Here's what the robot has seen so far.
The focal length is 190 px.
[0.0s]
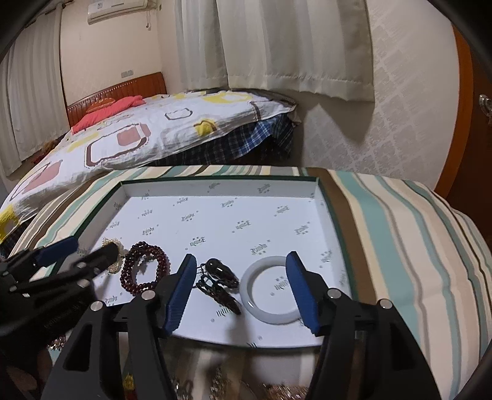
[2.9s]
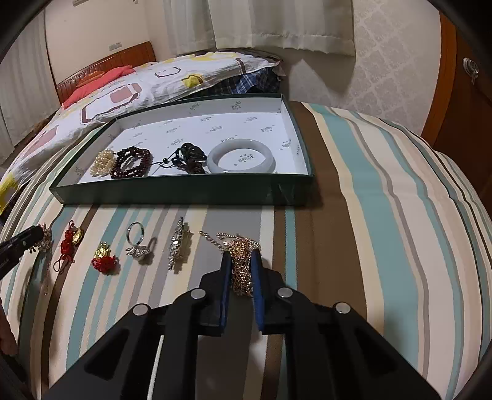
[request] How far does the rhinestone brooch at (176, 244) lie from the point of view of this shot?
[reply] About 13.7 centimeters.
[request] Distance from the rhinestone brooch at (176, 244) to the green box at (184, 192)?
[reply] About 4.4 centimeters.
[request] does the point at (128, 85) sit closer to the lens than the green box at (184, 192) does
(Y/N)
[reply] N.
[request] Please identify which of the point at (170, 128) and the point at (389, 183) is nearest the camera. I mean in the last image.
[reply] The point at (389, 183).
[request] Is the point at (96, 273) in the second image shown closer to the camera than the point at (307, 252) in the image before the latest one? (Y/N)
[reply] Y.
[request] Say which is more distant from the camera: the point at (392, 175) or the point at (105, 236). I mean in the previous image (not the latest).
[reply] The point at (392, 175).
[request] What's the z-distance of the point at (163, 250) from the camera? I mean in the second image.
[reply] About 13.9 centimeters.
